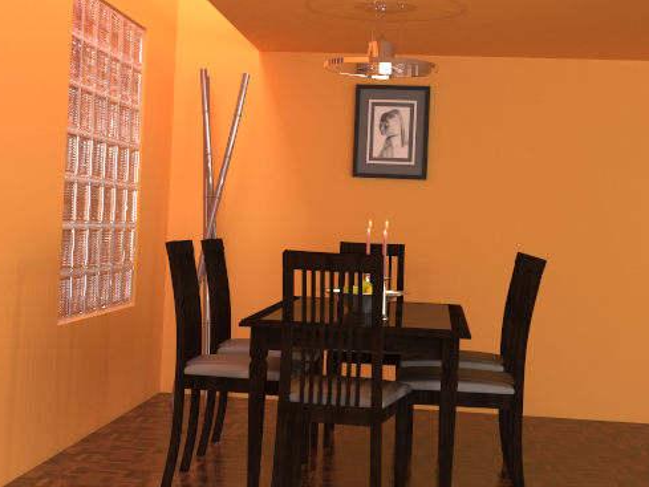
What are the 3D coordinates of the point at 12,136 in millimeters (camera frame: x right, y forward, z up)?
(-979, 3647, 337)

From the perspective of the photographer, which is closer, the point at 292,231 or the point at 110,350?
the point at 110,350

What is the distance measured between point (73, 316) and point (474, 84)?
235 cm

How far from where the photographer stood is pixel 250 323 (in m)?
3.57

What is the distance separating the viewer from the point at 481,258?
5.71m

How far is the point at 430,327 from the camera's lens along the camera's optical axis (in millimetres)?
3622

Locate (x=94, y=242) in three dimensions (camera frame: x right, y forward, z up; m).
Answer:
(-0.91, 4.65, 0.01)

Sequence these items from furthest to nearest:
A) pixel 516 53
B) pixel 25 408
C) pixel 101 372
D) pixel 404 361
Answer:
1. pixel 516 53
2. pixel 101 372
3. pixel 404 361
4. pixel 25 408

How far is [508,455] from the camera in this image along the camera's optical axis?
397 cm

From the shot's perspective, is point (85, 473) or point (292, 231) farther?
point (292, 231)

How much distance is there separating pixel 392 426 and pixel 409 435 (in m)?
0.61

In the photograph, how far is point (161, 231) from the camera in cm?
571

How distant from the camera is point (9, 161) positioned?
364cm

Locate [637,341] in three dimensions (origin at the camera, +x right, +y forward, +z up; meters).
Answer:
(1.48, 5.65, -0.46)

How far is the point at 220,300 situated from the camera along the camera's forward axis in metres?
4.53

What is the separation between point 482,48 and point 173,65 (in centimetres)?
152

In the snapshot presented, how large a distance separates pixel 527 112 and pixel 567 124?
0.20 m

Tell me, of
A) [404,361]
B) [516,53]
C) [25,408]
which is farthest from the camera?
[516,53]

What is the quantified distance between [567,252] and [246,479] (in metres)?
2.31

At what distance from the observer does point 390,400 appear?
132 inches

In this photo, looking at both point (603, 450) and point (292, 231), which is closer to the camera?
point (603, 450)

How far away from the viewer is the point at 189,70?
5.83 metres

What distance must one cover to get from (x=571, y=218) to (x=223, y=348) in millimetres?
2088
